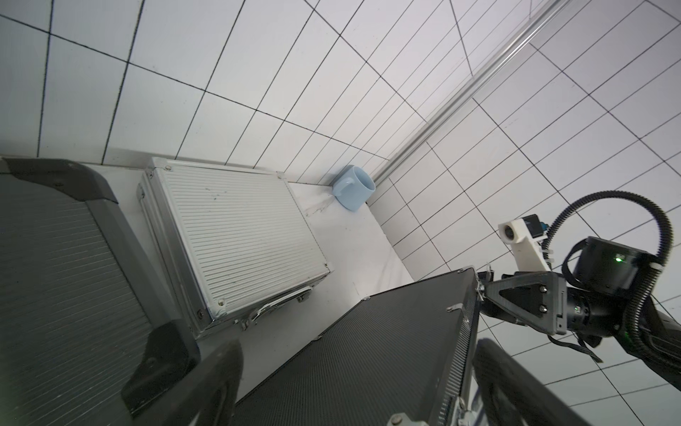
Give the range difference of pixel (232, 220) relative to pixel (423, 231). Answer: -44.7 cm
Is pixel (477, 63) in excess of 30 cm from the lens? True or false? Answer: true
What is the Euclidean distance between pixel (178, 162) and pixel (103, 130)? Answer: 9.3 cm
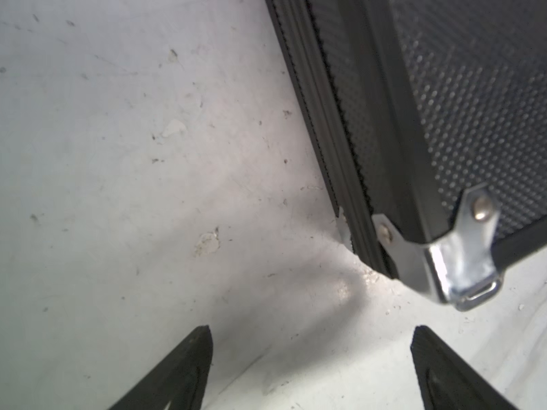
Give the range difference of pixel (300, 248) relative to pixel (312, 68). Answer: 2.9 cm
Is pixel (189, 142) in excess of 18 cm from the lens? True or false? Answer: false
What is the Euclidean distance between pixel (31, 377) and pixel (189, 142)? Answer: 9.9 cm
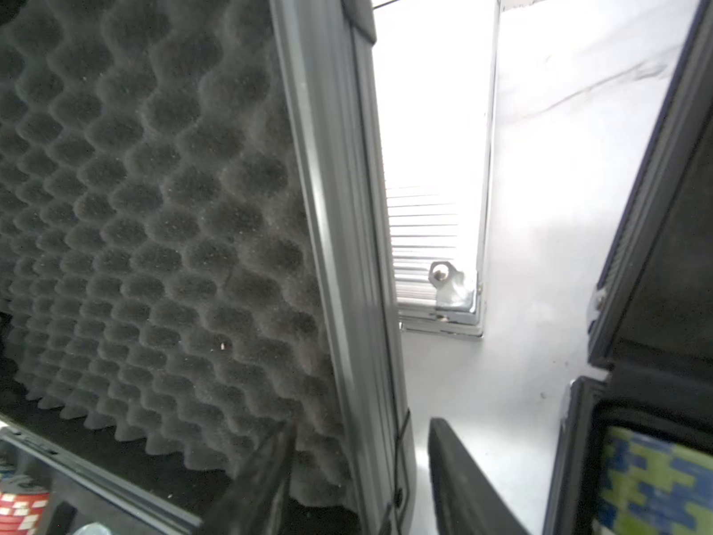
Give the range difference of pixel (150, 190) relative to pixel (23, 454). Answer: -8.6 cm
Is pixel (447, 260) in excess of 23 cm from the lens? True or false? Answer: false
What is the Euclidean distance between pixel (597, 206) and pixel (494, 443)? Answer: 13.4 cm
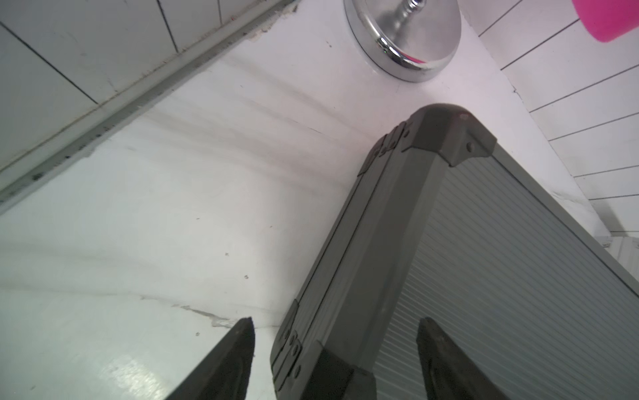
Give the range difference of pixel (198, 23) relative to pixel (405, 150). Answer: 4.8 cm
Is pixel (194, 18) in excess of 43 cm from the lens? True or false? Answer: false
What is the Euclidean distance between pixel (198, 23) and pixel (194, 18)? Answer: 0.4 cm
